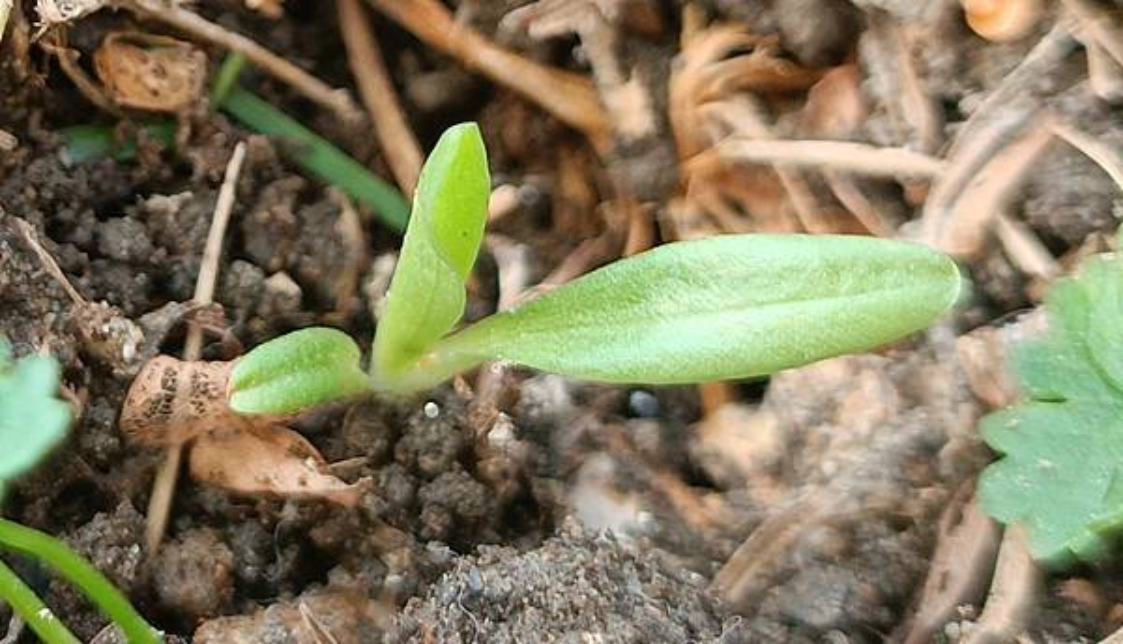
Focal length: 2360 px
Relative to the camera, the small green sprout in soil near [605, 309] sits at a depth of 13 centimeters.
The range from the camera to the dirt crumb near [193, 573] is 13 centimeters.
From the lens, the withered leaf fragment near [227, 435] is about 13 centimeters away.
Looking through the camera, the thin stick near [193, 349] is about 14 centimeters away.
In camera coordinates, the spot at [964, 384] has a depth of 13 centimeters.
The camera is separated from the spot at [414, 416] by 14 centimeters.
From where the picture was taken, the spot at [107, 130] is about 14 centimeters away.
